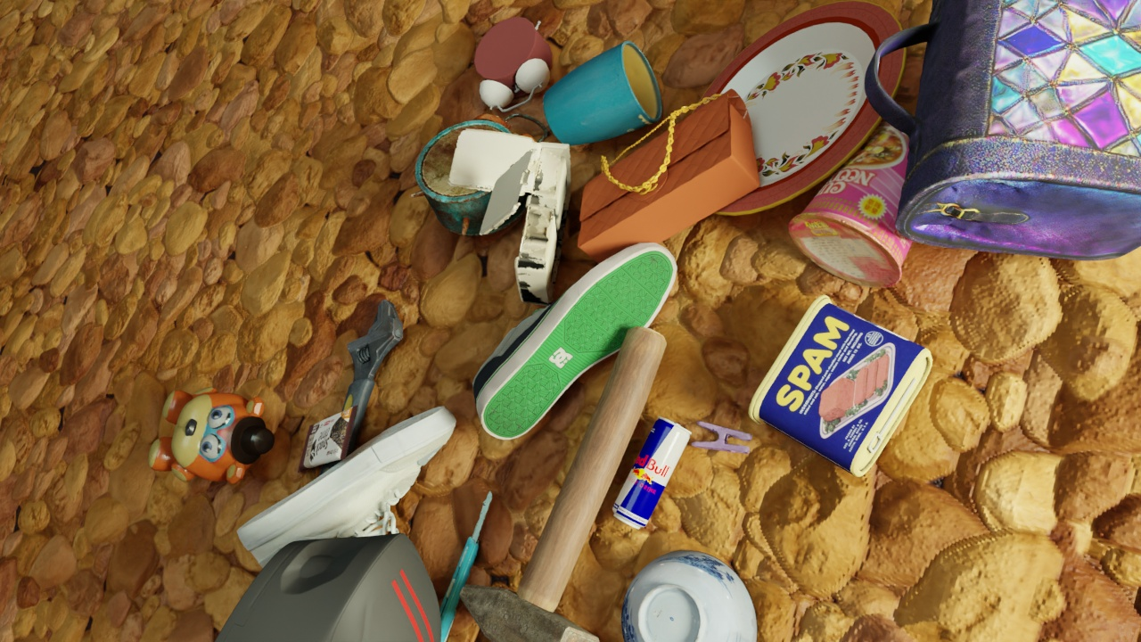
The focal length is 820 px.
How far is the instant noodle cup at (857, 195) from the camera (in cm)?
66.4
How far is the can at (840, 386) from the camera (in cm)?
64.1
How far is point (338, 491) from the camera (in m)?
0.777
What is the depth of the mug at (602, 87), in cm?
85.6
